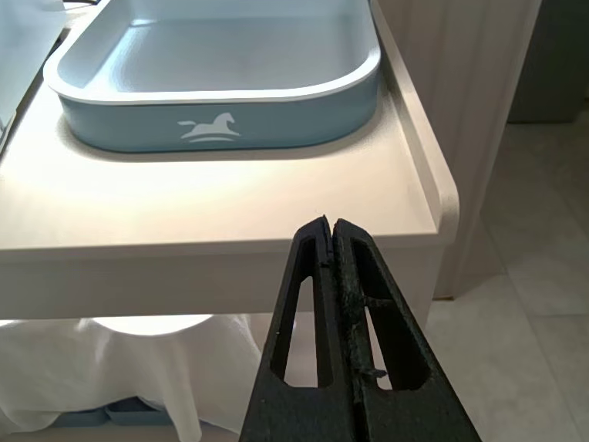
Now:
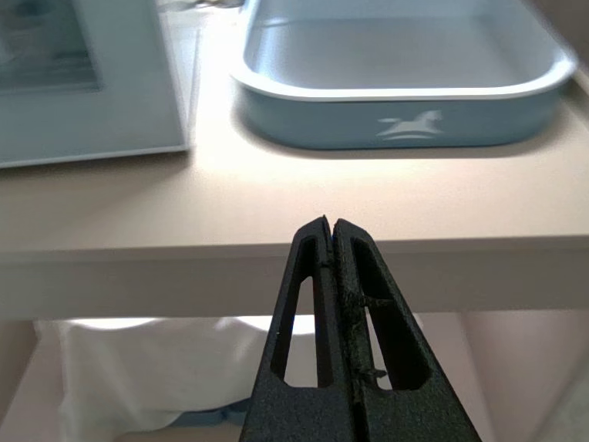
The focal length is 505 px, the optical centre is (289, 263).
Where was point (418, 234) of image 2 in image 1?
[187, 237]
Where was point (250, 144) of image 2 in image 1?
[68, 149]
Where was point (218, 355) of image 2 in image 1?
[80, 357]
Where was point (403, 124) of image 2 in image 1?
[202, 127]
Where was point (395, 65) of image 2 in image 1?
[240, 66]
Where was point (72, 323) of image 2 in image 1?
out of view
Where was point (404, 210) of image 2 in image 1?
[184, 213]
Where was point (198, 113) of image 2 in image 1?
[23, 119]
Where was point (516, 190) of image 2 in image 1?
[302, 191]
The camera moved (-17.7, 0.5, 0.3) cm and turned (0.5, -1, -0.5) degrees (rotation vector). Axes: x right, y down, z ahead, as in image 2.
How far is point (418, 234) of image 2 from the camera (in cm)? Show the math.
Same point in image 1: (187, 237)
Lens distortion: small
Corrected for the turn = (187, 237) rotated by (-0.5, 1, 0.5) degrees = (196, 241)
Parallax in x = 196 - 418 = -222 px
Pixels from centre = 196 - 289 = -93 px
Depth = (focal length × move right - pixels from centre × move ahead) / parallax = (505 × (-17.7) - (-93) × 0.3) / (-222) = (-8938.5 - (-27.9)) / (-222) = -8910.6 / (-222) = 40.1 cm
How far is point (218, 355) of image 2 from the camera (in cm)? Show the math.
Same point in image 1: (80, 357)
Lens distortion: small
Corrected for the turn = (80, 357) rotated by (-0.5, 1, 0.5) degrees = (89, 359)
Parallax in x = 89 - 218 = -129 px
Pixels from centre = 89 - 289 = -200 px
Depth = (focal length × move right - pixels from centre × move ahead) / parallax = (505 × (-17.7) - (-200) × 0.3) / (-129) = (-8938.5 - (-60)) / (-129) = -8878.5 / (-129) = 68.8 cm
